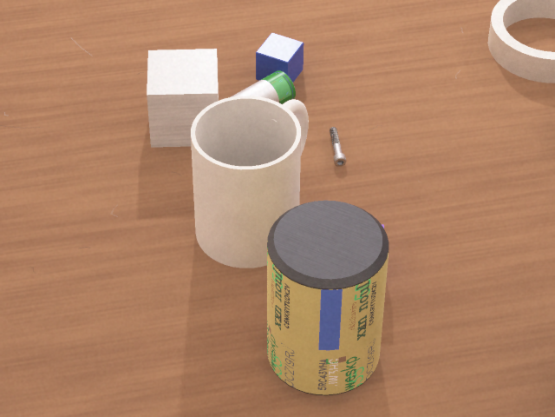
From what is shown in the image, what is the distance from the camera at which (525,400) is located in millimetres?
914

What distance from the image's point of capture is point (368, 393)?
0.918m

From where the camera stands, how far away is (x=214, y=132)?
3.244 feet

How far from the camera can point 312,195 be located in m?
1.047

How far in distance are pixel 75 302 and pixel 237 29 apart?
31.8 centimetres

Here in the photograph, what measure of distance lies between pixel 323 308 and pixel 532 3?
447 millimetres

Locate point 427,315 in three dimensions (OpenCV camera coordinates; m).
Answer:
(0.102, 0.072, 0.965)

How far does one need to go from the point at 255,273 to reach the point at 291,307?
0.132 meters

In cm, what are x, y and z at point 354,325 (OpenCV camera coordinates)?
(4.7, 7.1, 86.9)

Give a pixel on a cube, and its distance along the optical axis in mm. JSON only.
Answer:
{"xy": [179, 92], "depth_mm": 1048}

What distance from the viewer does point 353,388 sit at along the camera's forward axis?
3.001 ft

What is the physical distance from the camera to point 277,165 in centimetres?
93.4

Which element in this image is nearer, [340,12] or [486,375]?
[486,375]

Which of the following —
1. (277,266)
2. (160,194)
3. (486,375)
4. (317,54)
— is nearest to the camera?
(277,266)

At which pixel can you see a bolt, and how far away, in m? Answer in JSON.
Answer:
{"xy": [336, 147], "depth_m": 1.072}

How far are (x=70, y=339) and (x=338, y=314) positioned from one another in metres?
0.199

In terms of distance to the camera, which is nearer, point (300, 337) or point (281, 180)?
point (300, 337)

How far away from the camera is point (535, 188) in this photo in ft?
3.455

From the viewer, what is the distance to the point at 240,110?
3.234ft
